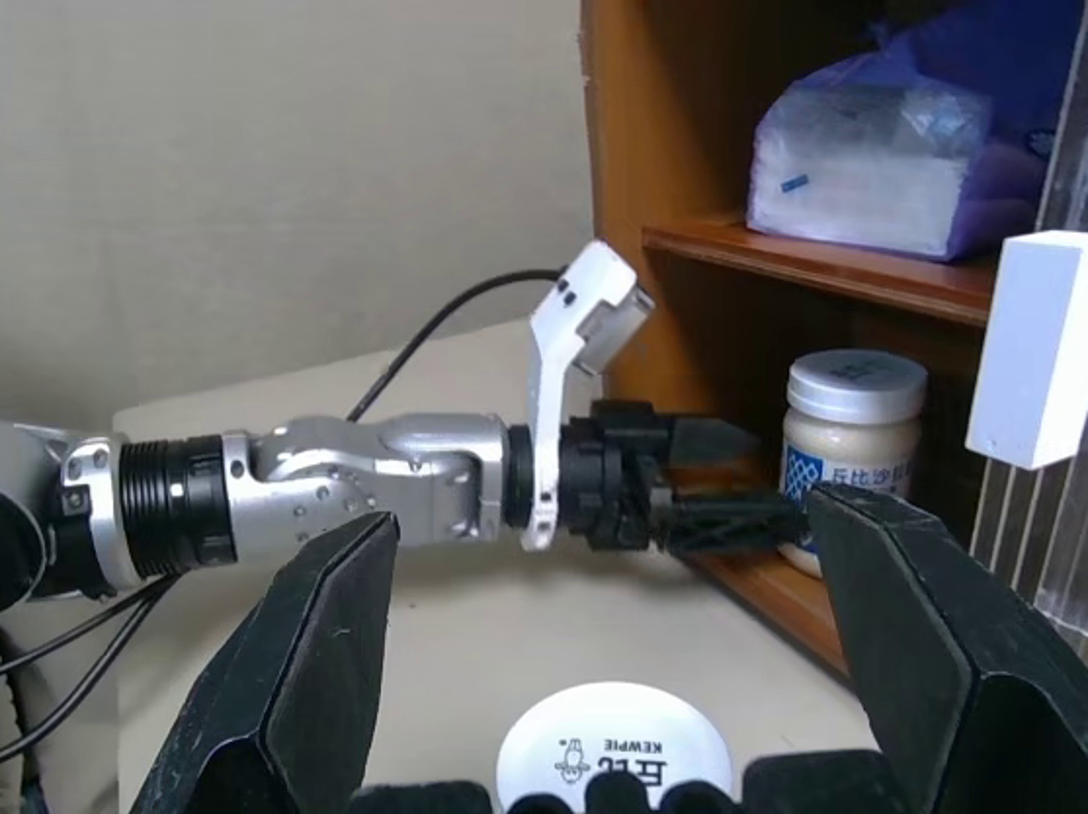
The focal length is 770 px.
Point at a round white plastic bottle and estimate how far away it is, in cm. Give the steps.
Location: (850, 428)
Endpoints: (786, 420), (918, 431)
Size in the image = √((918 - 786)² + (431 - 420)²) = 132 px
Real size ≈ 5.3 cm
Distance = focal length · real size / size in the image = 770 · 5.3 / 132 = 30.9 cm
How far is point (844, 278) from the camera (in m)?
0.28
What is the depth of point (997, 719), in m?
0.07
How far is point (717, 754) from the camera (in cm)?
17.1
